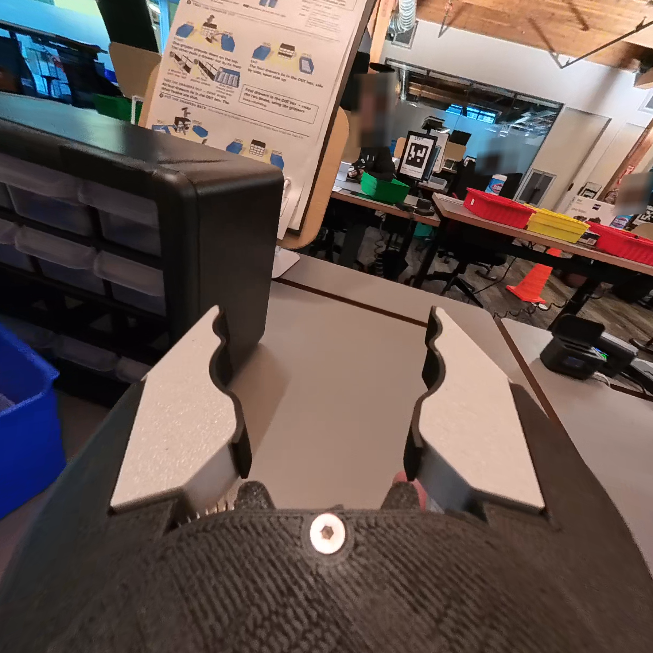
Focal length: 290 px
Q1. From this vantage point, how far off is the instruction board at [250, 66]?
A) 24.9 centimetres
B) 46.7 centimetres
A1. B

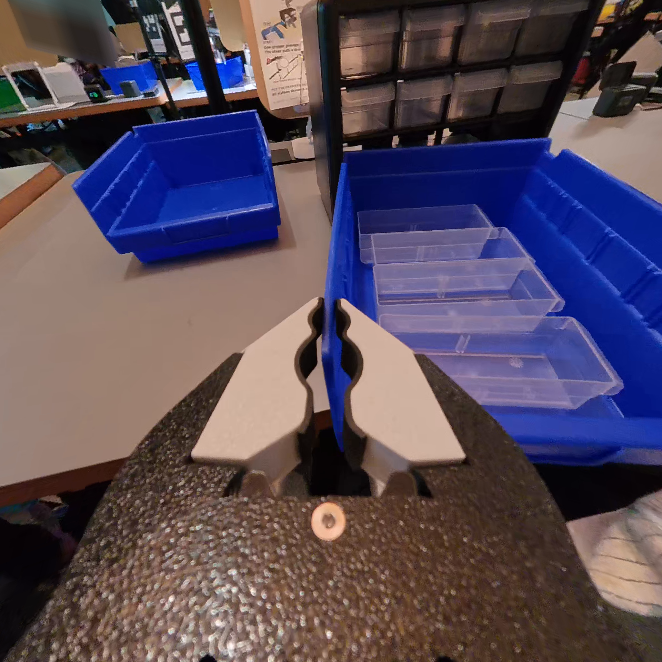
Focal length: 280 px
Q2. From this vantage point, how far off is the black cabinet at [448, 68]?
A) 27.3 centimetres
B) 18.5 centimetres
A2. A

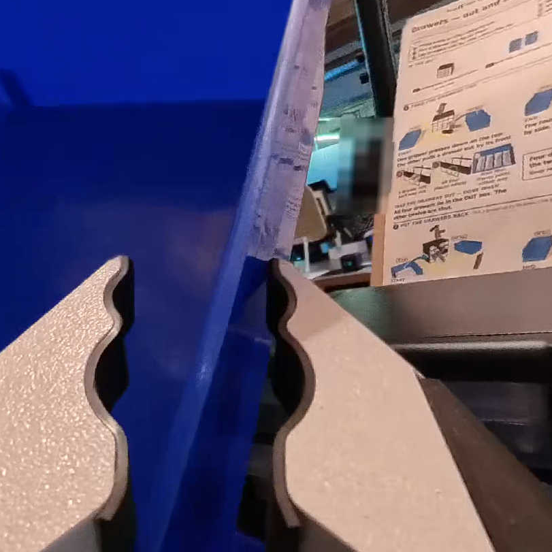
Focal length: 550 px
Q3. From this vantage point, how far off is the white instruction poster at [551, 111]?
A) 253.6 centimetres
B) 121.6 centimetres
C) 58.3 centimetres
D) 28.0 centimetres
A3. C

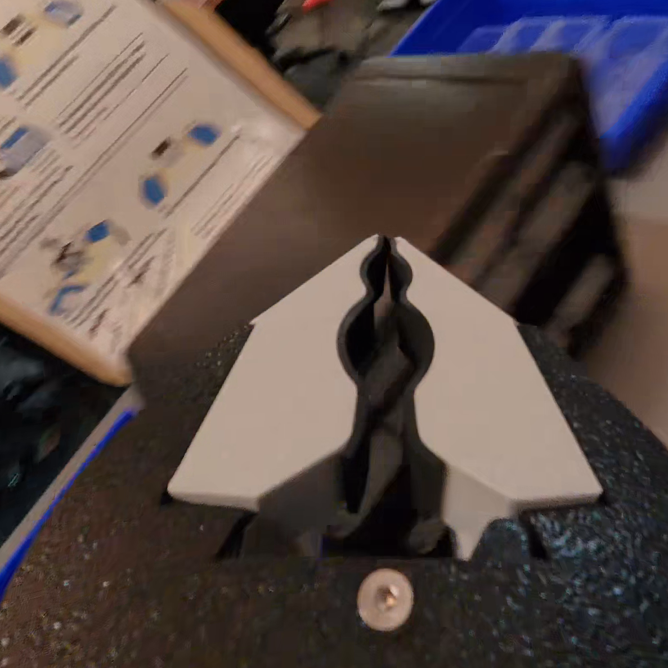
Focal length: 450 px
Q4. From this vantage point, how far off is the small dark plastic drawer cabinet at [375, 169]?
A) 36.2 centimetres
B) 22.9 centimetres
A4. B

